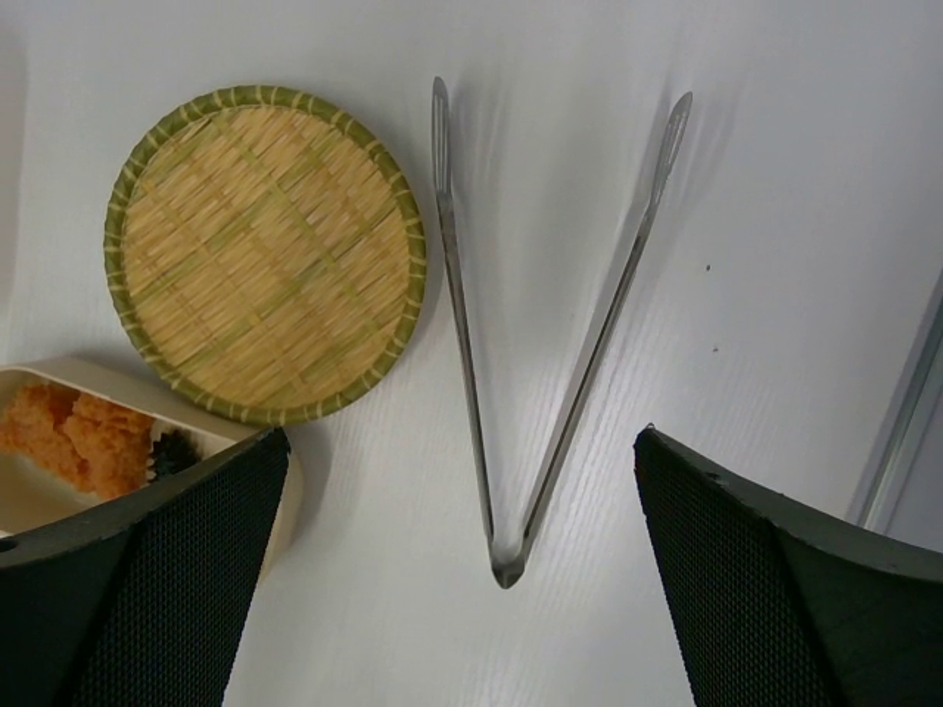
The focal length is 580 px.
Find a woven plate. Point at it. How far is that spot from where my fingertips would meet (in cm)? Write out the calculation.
Where the fingertips would meet: pixel (456, 436), depth ≈ 14.9 cm
Woven plate: pixel (267, 242), depth ≈ 31.8 cm
Forward = object depth − fingertip depth = 31.8 − 14.9 = 16.9 cm
Right of the fingertips ≈ -10.9 cm
Down from the fingertips ≈ -8.4 cm
Straight-line distance = √(forward² + right² + down²) = √(16.9² + (-10.9)² + (-8.4)²) = 21.8 cm
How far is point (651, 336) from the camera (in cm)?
31.7
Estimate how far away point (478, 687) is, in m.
0.36
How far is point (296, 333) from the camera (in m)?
0.32
